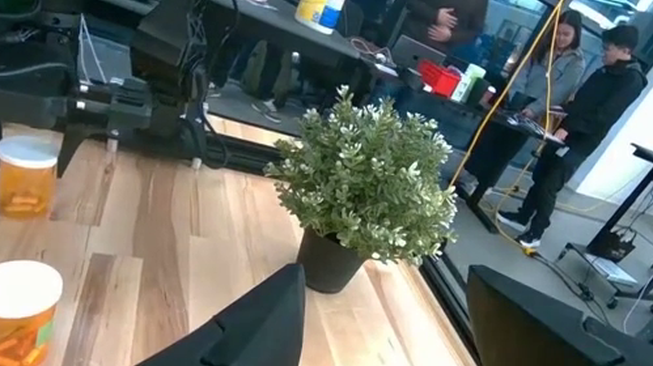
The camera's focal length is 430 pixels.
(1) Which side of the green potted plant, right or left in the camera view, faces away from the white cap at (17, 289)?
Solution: Right.
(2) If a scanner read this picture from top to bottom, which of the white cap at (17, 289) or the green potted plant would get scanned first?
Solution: The green potted plant.
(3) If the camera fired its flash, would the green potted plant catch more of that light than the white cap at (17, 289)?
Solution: No.
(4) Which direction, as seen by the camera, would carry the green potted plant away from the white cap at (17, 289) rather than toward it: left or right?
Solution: Right.
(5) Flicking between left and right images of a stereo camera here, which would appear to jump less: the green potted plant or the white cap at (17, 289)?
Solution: The green potted plant.
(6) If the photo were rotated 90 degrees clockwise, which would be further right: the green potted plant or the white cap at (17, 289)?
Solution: The green potted plant.
